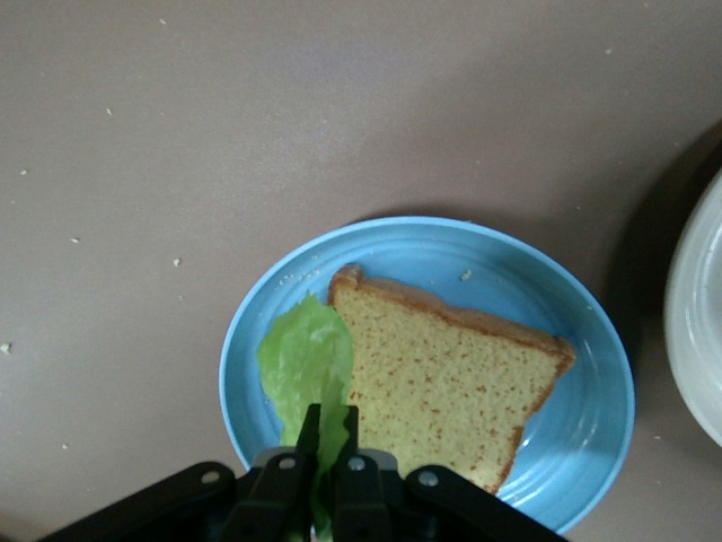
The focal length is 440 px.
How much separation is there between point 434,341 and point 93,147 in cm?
20.0

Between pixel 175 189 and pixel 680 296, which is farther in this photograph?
pixel 175 189

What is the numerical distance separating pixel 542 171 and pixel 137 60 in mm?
196

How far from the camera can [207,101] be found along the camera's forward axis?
0.207 meters

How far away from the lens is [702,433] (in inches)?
8.54

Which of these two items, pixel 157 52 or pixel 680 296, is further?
pixel 157 52

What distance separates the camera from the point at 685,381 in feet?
0.598

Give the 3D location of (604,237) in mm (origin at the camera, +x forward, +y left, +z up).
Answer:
(196, -108, 16)

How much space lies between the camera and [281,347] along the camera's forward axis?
177 millimetres

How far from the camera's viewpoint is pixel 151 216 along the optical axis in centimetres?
23.1

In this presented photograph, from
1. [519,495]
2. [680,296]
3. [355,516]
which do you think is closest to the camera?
[355,516]

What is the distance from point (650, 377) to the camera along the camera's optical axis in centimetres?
21.2

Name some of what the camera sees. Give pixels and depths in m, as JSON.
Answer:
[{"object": "blue plate", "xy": [587, 440], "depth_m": 0.211}]

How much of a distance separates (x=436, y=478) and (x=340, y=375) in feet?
0.182

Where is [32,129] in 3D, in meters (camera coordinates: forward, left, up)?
(0.227, 0.174, 0.075)

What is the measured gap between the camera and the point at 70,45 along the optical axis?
0.688 feet

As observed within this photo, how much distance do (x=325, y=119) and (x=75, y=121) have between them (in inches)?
5.20

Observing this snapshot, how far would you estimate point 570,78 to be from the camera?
0.179 meters
